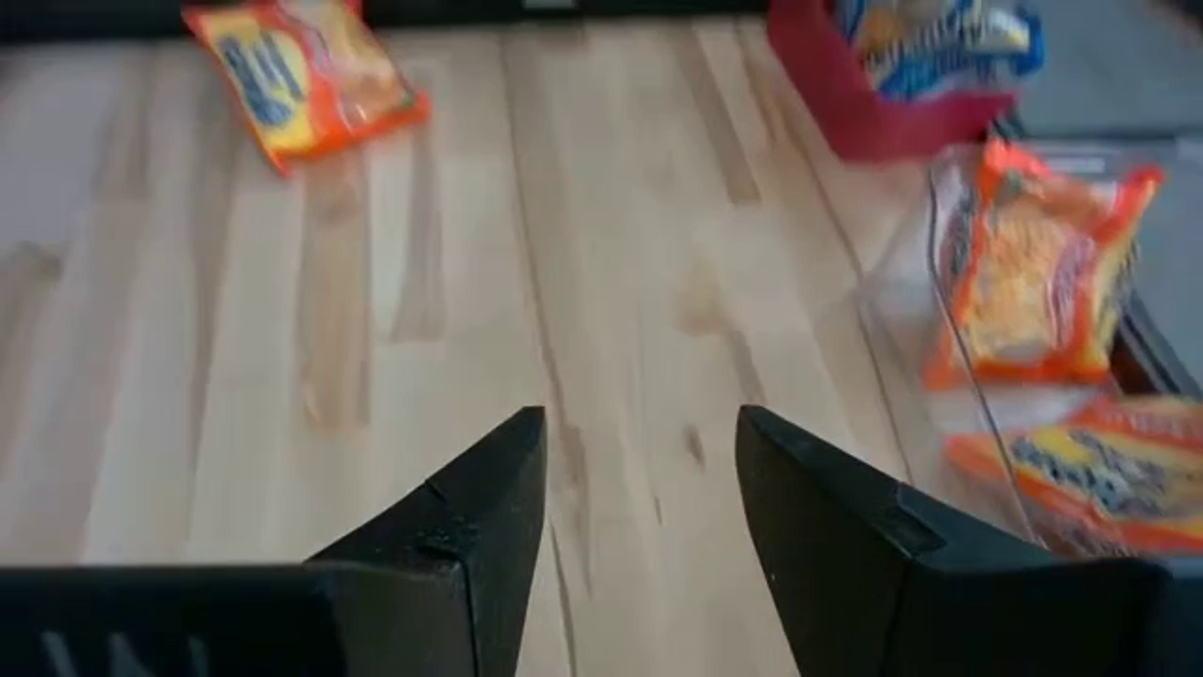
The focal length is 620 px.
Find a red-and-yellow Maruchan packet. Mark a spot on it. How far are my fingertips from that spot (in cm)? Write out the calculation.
Where the fingertips would meet: at (657, 440), depth ≈ 10.9 cm
Red-and-yellow Maruchan packet: at (1038, 251), depth ≈ 32.9 cm
Ahead = object depth − fingertip depth = 32.9 − 10.9 = 22.0 cm
Right of the fingertips ≈ 22.9 cm
Down from the fingertips ≈ -6.5 cm
Distance = √(ahead² + right² + down²) = √(22.0² + 22.9² + (-6.5)²) = 32.4 cm
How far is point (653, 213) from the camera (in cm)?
41.3
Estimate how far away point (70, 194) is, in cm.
38.2
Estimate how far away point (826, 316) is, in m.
0.38
